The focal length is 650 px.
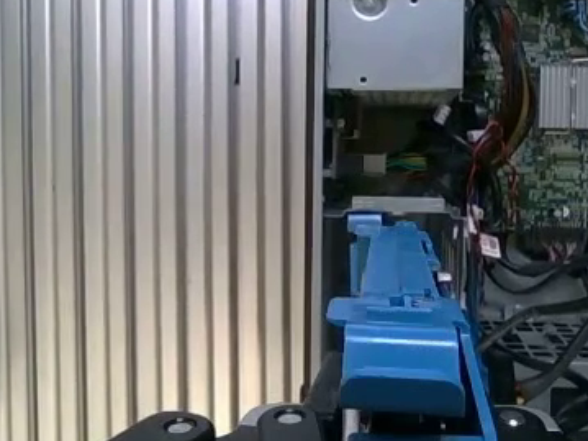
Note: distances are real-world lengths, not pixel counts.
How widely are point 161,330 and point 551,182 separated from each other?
0.293 metres

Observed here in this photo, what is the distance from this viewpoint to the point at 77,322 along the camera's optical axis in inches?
19.15

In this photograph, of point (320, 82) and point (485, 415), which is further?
point (320, 82)

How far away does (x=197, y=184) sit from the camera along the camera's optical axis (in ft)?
1.534

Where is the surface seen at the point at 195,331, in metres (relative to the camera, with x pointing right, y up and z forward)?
(-0.070, -0.079, 0.479)

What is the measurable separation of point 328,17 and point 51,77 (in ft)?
0.869

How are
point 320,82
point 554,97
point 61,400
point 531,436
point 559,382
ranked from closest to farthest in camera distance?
1. point 531,436
2. point 320,82
3. point 559,382
4. point 554,97
5. point 61,400

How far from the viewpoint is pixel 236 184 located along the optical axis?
0.467 m

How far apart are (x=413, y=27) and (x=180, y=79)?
0.732 feet

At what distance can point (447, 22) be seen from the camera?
0.284 metres

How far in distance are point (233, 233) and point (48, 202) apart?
0.447 feet

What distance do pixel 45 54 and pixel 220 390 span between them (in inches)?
10.72

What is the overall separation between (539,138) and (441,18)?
0.561ft

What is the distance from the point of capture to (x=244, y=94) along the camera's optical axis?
0.458 meters

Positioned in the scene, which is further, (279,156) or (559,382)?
(279,156)

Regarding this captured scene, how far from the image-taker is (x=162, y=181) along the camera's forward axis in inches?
18.50

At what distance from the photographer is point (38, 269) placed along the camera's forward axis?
48.6 cm

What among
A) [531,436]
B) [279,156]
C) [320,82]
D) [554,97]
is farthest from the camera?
[279,156]

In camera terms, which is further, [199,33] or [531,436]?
[199,33]

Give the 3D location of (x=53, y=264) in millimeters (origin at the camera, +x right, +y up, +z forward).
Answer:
(-173, -31, 485)

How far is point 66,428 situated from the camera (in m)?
0.494

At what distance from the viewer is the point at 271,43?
0.453m

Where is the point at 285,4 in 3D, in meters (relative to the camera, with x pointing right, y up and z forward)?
(-0.006, 0.154, 0.453)
